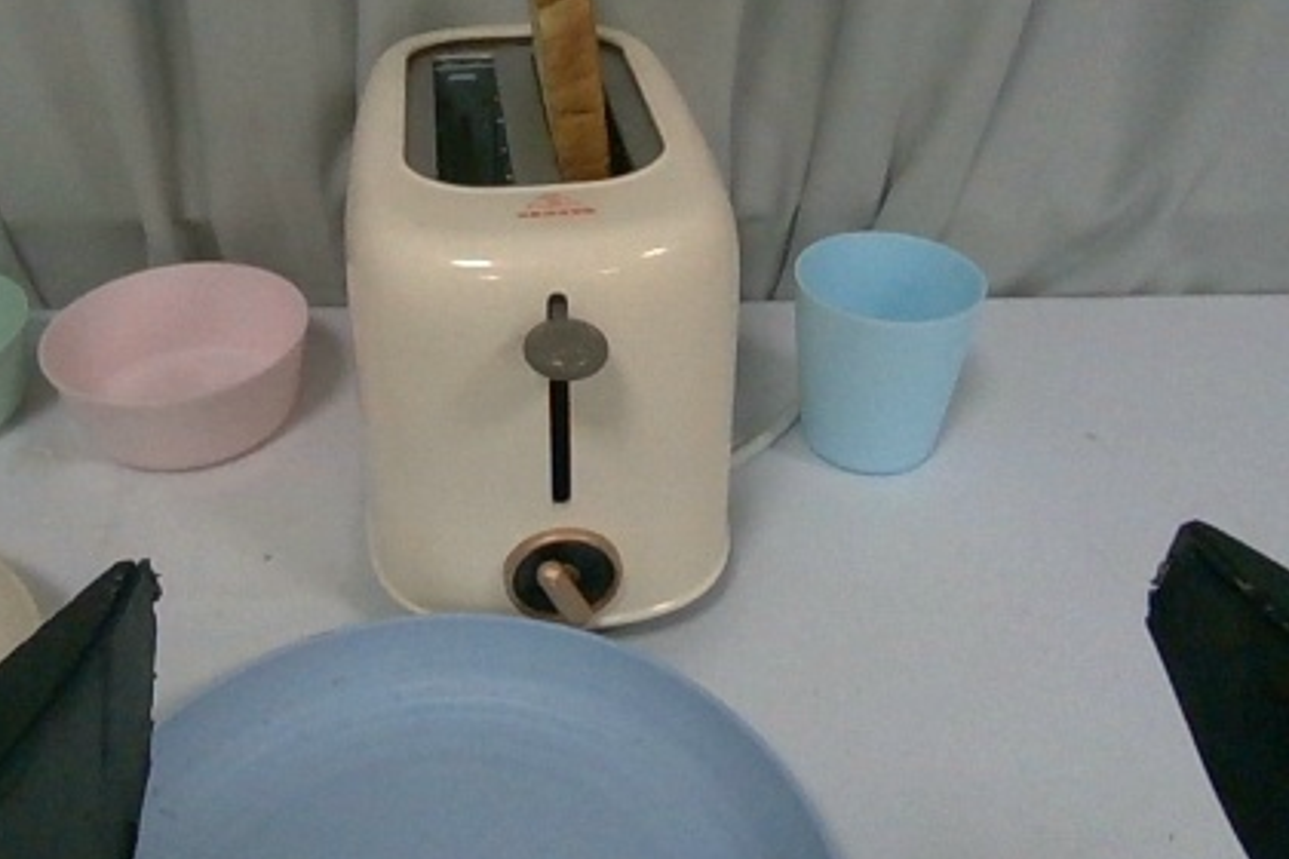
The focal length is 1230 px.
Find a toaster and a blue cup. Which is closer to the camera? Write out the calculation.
Toaster: pixel (544, 323), depth ≈ 35.6 cm
Blue cup: pixel (863, 388), depth ≈ 48.9 cm
Compare the depths: 35.6 < 48.9
Closer to the camera: toaster
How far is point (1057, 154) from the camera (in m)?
0.577
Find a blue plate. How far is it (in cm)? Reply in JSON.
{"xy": [421, 814], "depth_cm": 36.9}
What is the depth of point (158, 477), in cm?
52.3
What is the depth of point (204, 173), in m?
0.579
